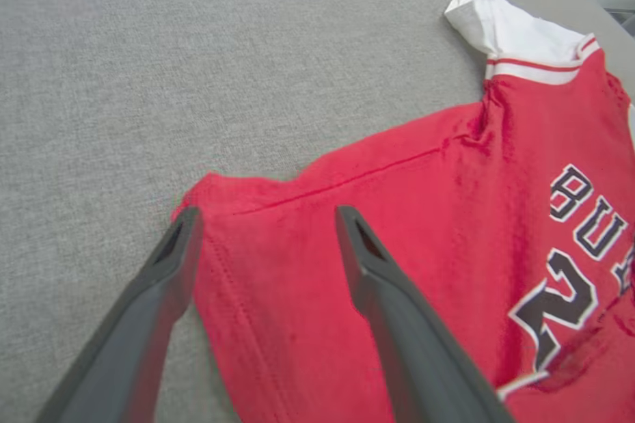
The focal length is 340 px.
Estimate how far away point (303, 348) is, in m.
0.14
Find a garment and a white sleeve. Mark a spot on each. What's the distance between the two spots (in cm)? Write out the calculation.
Garment: at (500, 189), depth ≈ 20.5 cm
White sleeve: at (500, 29), depth ≈ 25.9 cm
Difference in the image plane ≈ 13.3 cm
Depth difference = 25.9 − 20.5 = 5.4 cm
Straight-line distance = √(difference in the image plane² + depth difference²) = √(13.3² + 5.4²) = 14.4 cm
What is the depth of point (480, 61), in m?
0.29
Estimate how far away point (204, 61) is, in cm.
19.8
